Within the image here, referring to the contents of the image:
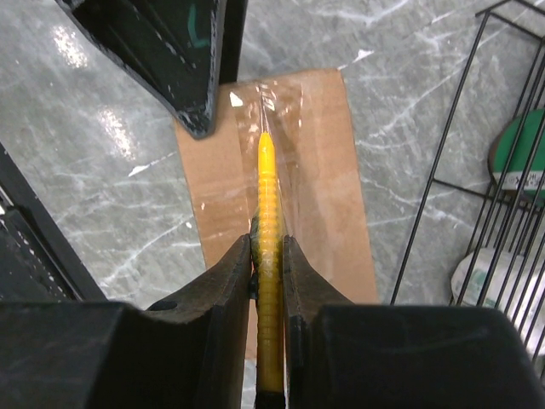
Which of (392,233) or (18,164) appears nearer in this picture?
(18,164)

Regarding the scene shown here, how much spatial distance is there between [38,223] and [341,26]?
1.399ft

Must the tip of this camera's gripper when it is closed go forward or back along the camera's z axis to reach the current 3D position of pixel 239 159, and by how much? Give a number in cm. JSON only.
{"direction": "forward", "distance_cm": 3.9}

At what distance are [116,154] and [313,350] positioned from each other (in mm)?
401

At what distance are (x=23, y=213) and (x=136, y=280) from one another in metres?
0.151

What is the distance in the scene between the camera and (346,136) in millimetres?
196

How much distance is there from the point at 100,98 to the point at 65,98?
0.121 ft

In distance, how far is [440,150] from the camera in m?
0.421

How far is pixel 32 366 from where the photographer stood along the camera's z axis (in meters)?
0.030

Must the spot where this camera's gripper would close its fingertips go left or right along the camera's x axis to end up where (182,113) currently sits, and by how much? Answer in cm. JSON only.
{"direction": "left", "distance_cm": 4.4}

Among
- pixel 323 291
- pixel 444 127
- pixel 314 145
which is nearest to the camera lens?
pixel 323 291

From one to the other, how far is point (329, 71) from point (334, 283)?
0.414 feet

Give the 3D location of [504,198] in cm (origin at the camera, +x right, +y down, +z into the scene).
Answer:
(30.9, -0.5, 45.4)

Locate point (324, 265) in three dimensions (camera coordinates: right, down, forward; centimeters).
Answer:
(2.7, 3.8, 20.4)

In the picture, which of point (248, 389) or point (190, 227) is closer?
point (190, 227)

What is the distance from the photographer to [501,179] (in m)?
0.402

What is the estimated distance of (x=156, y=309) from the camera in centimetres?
7.1

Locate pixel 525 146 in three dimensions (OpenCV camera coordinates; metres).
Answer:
(0.287, -0.065, 0.384)

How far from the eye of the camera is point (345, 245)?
0.205 meters

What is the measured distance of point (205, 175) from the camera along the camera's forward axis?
0.190 metres

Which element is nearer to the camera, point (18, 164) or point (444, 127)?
point (18, 164)

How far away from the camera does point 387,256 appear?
1.495ft

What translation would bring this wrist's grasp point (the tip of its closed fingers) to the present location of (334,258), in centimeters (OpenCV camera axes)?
(3.9, 1.6, 5.6)

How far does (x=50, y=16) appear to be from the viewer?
0.352m

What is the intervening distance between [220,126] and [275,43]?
24.9cm

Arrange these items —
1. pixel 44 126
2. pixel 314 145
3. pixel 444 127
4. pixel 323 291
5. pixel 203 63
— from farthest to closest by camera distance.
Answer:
pixel 444 127, pixel 44 126, pixel 314 145, pixel 203 63, pixel 323 291

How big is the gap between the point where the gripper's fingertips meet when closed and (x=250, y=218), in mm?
47
